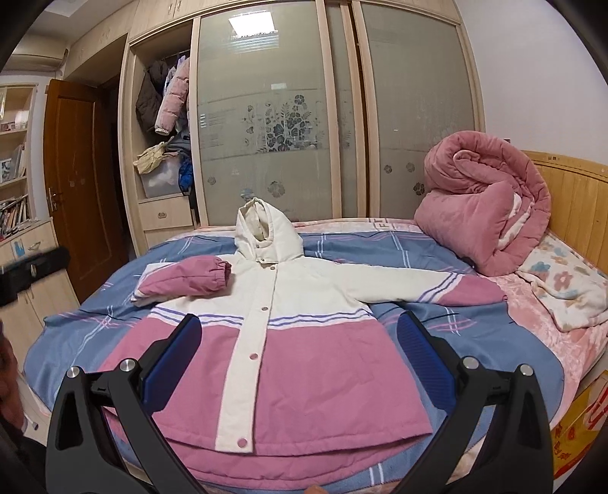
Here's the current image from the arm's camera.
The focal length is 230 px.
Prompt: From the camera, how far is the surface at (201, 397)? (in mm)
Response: ~281 mm

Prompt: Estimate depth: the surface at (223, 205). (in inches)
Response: ~50.4 in

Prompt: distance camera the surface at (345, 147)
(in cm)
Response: ~118.5 cm

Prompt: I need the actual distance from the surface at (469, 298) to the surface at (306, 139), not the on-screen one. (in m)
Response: ~1.060 m

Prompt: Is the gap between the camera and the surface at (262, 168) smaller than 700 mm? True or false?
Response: false

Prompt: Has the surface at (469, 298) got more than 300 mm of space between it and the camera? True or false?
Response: true

